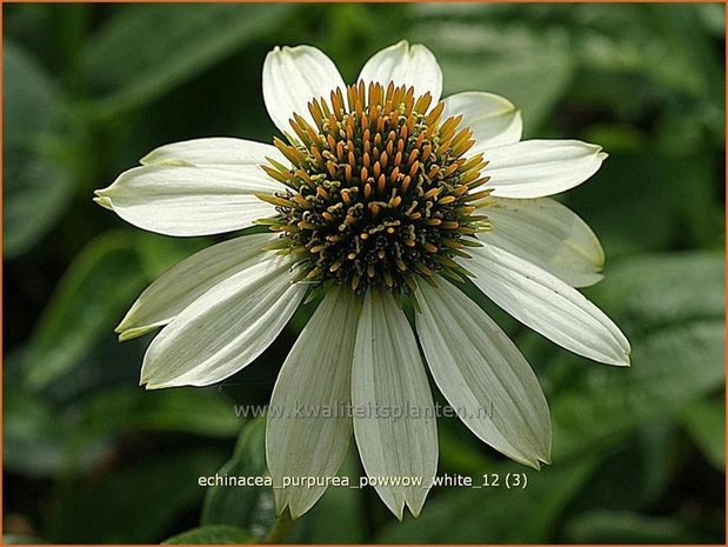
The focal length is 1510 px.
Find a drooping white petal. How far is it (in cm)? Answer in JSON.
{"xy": [396, 397], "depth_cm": 22.9}
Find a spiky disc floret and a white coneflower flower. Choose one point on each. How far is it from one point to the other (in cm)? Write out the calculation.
Spiky disc floret: at (376, 189), depth ≈ 24.0 cm
White coneflower flower: at (369, 258), depth ≈ 23.6 cm
Difference across the image ≈ 1.1 cm
Depth difference = 24.0 - 23.6 = 0.4 cm
Straight-line distance = √(difference across the image² + depth difference²) = √(1.1² + 0.4²) = 1.2 cm
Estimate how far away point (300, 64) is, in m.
0.263
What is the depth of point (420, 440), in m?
0.226
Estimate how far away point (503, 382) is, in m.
0.231
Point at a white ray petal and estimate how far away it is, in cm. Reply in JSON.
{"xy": [313, 402], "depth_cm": 23.0}
